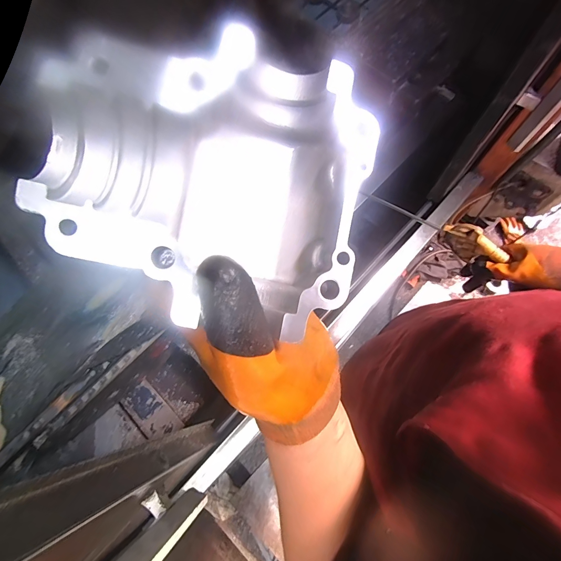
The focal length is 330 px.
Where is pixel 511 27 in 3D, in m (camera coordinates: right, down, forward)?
(0.954, -1.047, 1.356)

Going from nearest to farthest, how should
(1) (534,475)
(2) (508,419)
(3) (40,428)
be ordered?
(1) (534,475) < (2) (508,419) < (3) (40,428)

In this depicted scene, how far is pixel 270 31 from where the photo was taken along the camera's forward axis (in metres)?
0.805

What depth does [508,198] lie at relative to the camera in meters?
1.027

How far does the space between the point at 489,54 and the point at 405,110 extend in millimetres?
1029

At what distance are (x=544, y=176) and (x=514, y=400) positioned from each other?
95.4cm

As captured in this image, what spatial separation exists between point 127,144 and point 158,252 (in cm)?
5.9

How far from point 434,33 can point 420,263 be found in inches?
35.88

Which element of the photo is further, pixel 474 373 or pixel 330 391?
pixel 474 373

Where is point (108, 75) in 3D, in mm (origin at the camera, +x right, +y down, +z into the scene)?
(-73, -87, 139)

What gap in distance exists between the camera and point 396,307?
1.515 metres

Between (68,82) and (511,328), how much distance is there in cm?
37.9

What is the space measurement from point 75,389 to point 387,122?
112.6cm

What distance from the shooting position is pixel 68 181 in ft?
0.498

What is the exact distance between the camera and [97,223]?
0.139 metres

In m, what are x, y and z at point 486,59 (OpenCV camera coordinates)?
(0.937, -1.006, 1.491)

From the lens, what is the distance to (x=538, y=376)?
246 millimetres

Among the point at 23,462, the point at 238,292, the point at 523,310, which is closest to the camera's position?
the point at 238,292

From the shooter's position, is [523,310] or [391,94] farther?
[391,94]

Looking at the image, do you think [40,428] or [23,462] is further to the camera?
[23,462]

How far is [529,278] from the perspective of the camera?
1.494ft

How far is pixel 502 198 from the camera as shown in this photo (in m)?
1.038

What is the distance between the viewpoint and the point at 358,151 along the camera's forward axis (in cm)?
16.1
